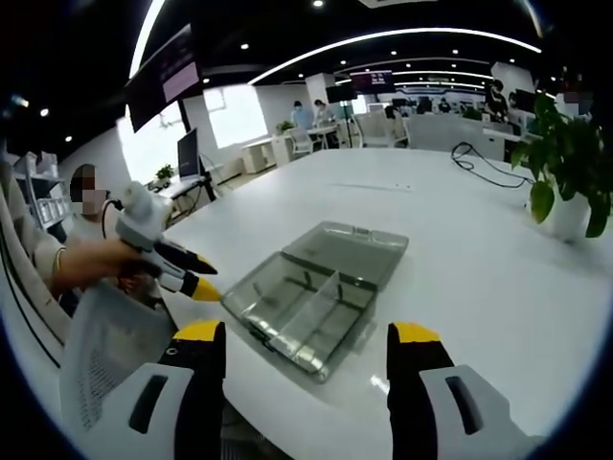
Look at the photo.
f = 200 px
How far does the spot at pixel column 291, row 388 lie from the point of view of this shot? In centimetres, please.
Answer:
16.5 cm.
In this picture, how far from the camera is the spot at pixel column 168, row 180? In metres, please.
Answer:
Roughly 2.479 m from the viewpoint.
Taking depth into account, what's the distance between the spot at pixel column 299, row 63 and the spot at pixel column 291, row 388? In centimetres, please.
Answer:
My estimate is 600.3 cm.
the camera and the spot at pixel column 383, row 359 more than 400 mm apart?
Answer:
No
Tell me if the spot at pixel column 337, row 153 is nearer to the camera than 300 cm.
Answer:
Yes
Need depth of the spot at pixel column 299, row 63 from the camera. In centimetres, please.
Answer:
393.8 cm from the camera.
